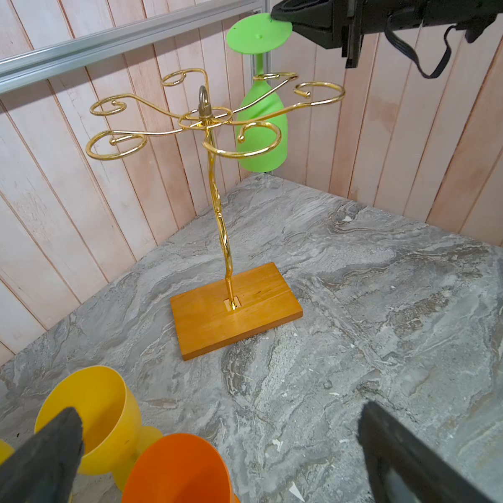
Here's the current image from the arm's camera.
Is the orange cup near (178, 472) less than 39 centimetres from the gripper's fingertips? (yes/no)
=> Yes.
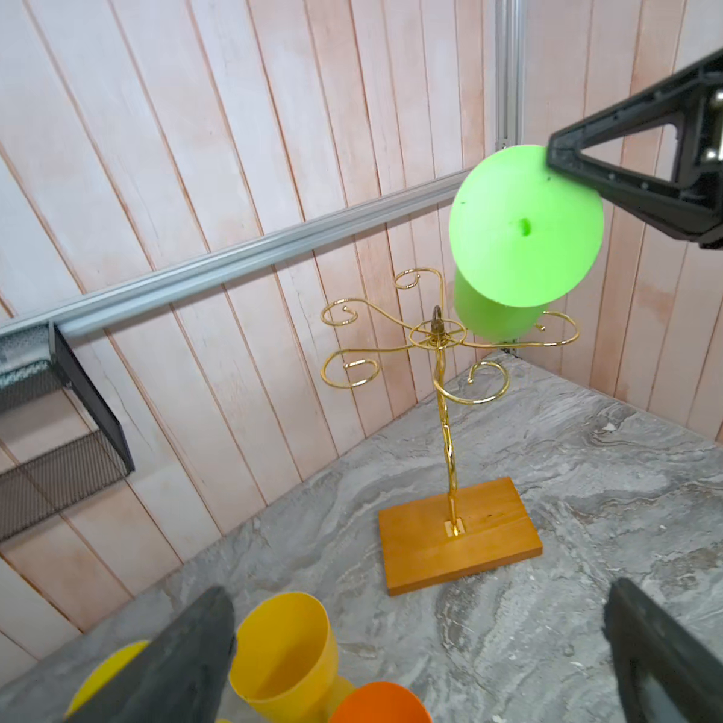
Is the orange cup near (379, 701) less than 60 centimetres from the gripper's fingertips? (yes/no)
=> Yes.
